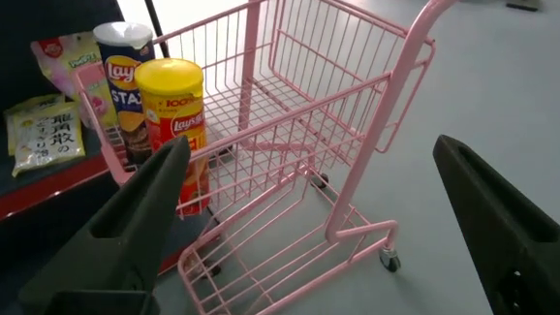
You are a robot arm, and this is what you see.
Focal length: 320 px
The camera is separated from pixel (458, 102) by 1628 mm.
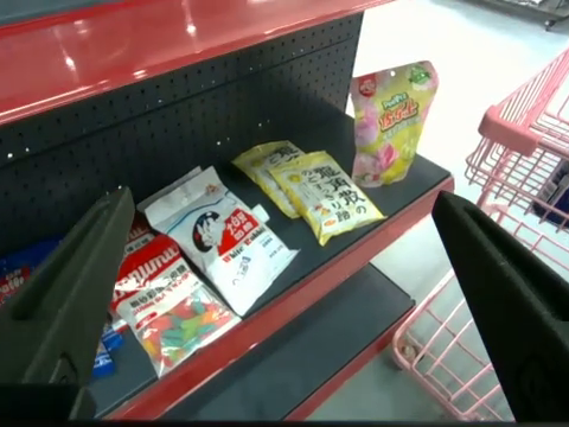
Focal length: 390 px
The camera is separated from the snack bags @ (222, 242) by 560 mm.
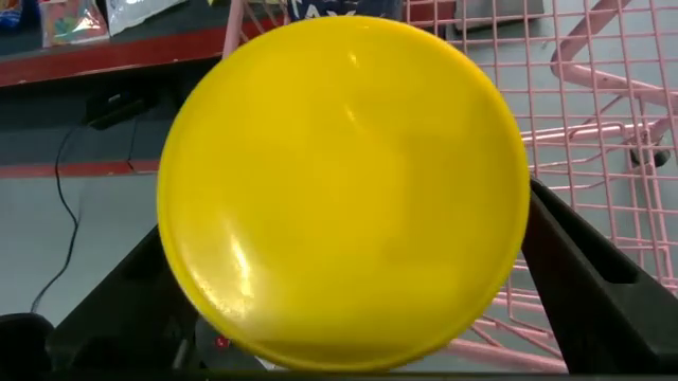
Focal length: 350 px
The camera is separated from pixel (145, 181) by 1057 mm.
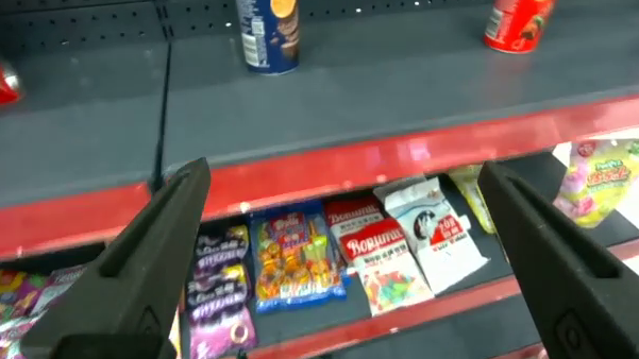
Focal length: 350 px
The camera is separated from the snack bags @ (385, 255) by 657 mm.
